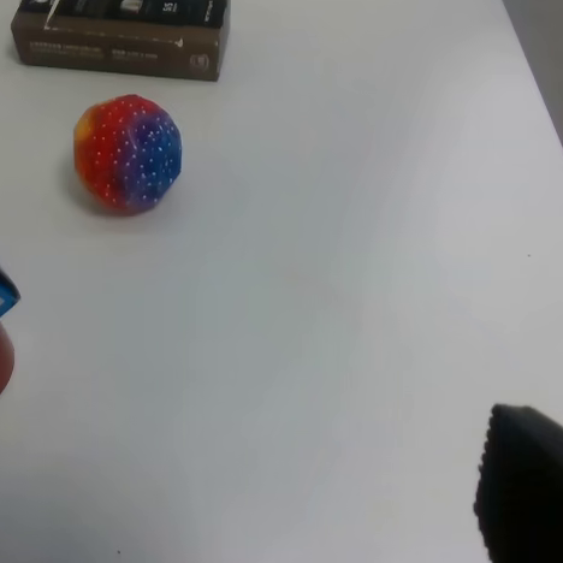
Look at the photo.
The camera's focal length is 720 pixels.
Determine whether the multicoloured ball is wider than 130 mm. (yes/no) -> No.
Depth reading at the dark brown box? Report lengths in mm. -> 423
